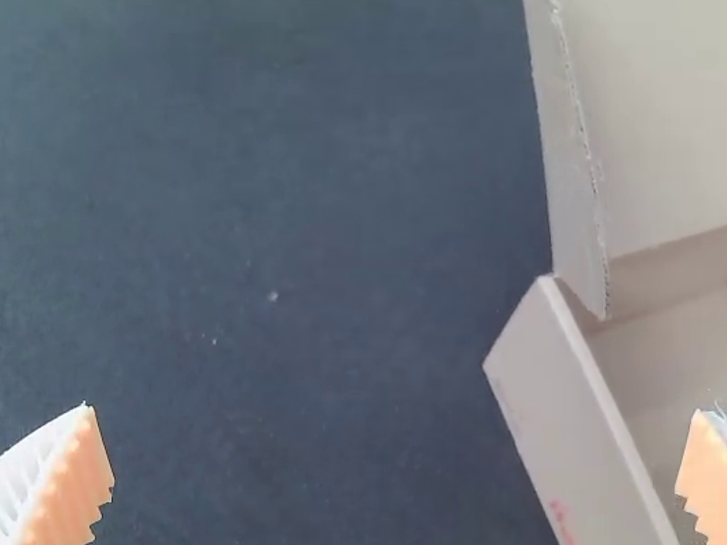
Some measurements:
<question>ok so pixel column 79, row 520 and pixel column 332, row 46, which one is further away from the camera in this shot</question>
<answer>pixel column 332, row 46</answer>
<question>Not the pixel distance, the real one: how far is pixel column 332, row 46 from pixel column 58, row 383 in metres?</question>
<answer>0.256</answer>
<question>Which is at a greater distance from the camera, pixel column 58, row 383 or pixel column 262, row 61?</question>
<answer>pixel column 262, row 61</answer>
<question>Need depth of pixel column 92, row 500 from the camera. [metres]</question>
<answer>0.117</answer>
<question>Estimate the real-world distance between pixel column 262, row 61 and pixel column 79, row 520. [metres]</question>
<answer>0.362</answer>
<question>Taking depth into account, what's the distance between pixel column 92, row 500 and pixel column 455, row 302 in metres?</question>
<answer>0.265</answer>
